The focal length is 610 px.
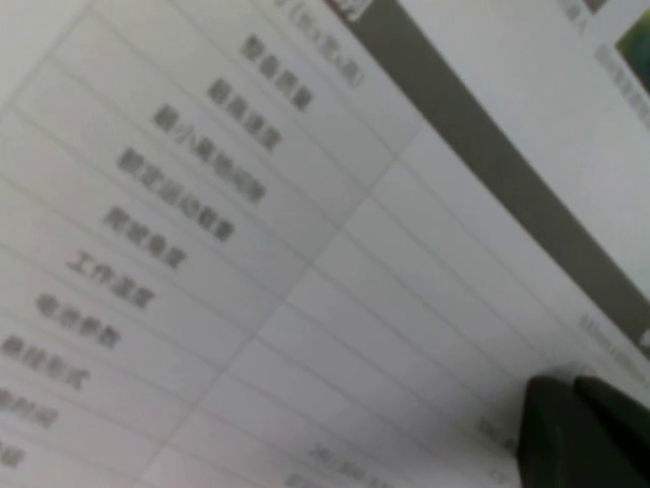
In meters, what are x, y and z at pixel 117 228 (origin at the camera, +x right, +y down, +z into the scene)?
(-0.028, -0.004, 0.083)

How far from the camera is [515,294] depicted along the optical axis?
0.110 meters

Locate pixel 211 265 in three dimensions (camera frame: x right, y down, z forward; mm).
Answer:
(-16, 1, 89)

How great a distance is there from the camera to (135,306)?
0.086m

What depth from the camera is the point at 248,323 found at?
3.65 inches

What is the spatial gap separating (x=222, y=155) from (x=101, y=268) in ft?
0.074

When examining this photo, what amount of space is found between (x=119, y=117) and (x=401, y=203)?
43 mm

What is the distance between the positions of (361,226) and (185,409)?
1.51 inches

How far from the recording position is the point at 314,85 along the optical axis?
88 mm

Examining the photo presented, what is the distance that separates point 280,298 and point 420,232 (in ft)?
0.083

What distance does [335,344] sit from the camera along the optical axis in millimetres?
99

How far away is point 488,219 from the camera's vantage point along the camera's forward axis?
104 mm

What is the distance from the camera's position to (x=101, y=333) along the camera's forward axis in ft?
0.279

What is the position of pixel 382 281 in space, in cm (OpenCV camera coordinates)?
(1.0, 0.4, 9.9)

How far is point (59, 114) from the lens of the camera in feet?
0.255

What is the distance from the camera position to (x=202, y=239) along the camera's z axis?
8.7 cm
